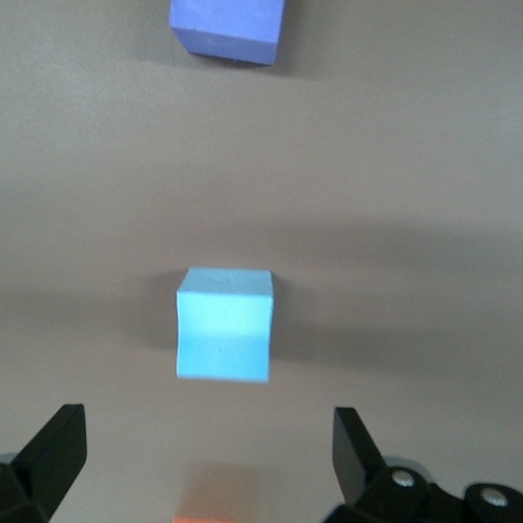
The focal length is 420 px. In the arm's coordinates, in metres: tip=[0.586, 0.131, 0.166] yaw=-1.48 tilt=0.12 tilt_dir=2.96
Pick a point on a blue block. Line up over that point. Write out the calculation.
Blue block: at (224, 323)
Where the gripper would land: (228, 317)
Error right in the picture ≈ -0.002 m
Error up in the picture ≈ -0.004 m
Picture right, in the arm's axes = (cos(yaw), sin(yaw)) = (cos(-1.48), sin(-1.48)) = (0.091, -0.996)
Picture up, in the arm's axes = (-sin(yaw), cos(yaw)) = (0.996, 0.091)
Move = error right · picture right + error up · picture up = -0.002 · (0.091, -0.996) + (-0.004) · (0.996, 0.091) = (-0.004, 0.002) m
Target = tip + move = (0.586, 0.131) + (-0.004, 0.002) = (0.582, 0.133) m
Length of the move = √((-0.004)² + 0.002²) = 0.004 m
Lined up before moving (within 0.02 m)? 0.004 < 0.02, so yes
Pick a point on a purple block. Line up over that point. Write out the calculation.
Purple block: at (226, 28)
Where the gripper would land: (228, 317)
Error right in the picture ≈ 0.002 m
Error up in the picture ≈ 0.167 m
Picture right, in the arm's axes = (cos(yaw), sin(yaw)) = (cos(-1.48), sin(-1.48)) = (0.091, -0.996)
Picture up, in the arm's axes = (-sin(yaw), cos(yaw)) = (0.996, 0.091)
Move = error right · picture right + error up · picture up = 0.002 · (0.091, -0.996) + 0.167 · (0.996, 0.091) = (0.167, 0.013) m
Target = tip + move = (0.586, 0.131) + (0.167, 0.013) = (0.753, 0.144) m
Length of the move = √(0.167² + 0.013²) = 0.168 m
Lined up before moving (within 0.02 m)? 0.168 ≥ 0.02, so no
